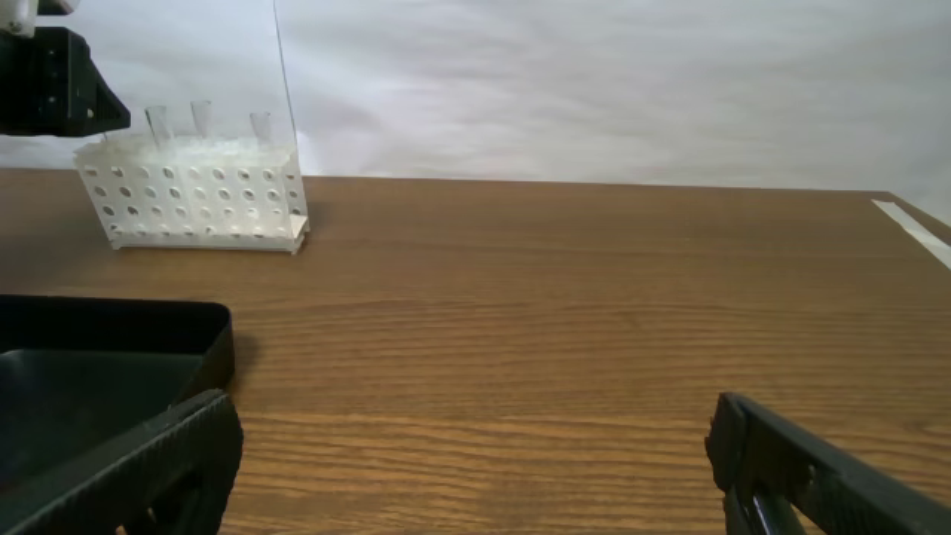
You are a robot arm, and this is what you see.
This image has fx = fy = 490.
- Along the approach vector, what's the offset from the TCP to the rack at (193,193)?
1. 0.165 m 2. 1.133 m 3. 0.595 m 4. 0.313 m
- 4.
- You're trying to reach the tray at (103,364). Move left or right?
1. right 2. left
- 2.
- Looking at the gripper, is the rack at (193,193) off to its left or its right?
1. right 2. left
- 2.
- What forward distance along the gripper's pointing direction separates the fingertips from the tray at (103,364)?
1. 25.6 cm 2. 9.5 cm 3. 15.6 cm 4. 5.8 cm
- 3.
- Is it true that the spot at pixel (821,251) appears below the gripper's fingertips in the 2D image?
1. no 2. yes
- 1.
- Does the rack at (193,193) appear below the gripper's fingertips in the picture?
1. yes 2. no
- 2.
